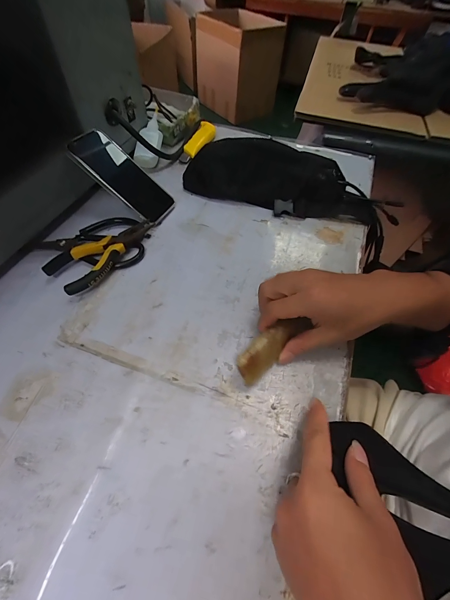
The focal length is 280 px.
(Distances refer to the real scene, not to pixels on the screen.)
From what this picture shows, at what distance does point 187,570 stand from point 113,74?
0.655 m

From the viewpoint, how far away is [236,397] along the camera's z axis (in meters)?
0.302

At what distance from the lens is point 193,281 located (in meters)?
0.397

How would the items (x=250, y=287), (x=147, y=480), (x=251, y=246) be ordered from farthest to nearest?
(x=251, y=246), (x=250, y=287), (x=147, y=480)

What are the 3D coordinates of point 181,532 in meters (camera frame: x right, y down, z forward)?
(-0.037, 0.198, 0.238)

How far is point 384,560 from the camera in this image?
0.534ft

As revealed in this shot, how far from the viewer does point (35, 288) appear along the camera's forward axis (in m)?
0.382

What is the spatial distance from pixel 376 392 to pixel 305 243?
0.268 m

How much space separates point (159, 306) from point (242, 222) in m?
0.208

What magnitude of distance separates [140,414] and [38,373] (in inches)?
5.01

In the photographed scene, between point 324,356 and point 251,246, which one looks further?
point 251,246

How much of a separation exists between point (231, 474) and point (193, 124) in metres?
0.695

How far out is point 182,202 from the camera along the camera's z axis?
0.505 m

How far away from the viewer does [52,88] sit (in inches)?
15.65

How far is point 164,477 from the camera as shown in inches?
10.22

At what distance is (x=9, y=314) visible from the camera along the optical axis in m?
0.356

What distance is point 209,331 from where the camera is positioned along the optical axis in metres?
0.347

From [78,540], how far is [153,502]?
0.063m

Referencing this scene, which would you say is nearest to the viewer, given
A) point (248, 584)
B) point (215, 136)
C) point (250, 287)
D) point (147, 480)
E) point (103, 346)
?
point (248, 584)

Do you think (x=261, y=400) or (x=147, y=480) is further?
(x=261, y=400)

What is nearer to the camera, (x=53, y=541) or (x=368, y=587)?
(x=368, y=587)

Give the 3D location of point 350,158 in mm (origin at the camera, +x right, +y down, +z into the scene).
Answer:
(283, -317, 628)

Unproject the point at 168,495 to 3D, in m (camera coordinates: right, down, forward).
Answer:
(-0.051, 0.177, 0.252)
